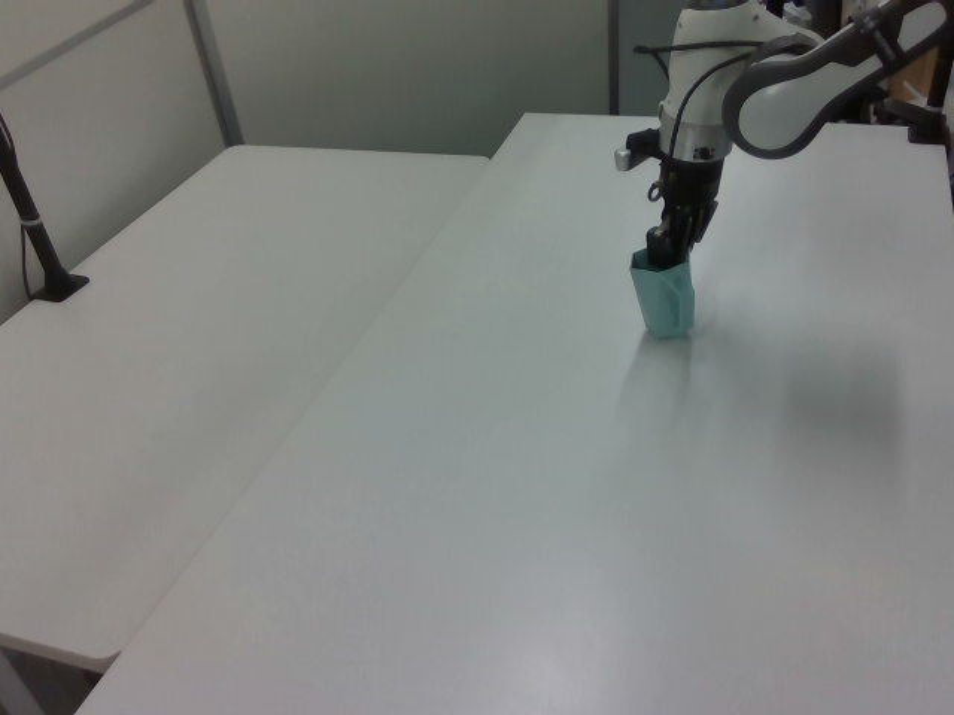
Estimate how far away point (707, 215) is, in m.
1.195
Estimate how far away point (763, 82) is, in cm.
91.8
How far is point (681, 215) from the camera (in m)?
1.139
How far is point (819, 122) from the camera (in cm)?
92.3
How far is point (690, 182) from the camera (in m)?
1.100
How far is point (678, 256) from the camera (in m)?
1.197
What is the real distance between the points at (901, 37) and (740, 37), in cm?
17.8
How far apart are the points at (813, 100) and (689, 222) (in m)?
0.264
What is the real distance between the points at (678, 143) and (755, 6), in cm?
16.7
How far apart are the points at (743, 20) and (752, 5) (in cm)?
2.1
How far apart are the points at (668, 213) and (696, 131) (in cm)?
11.9
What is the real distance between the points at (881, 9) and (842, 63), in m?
0.056
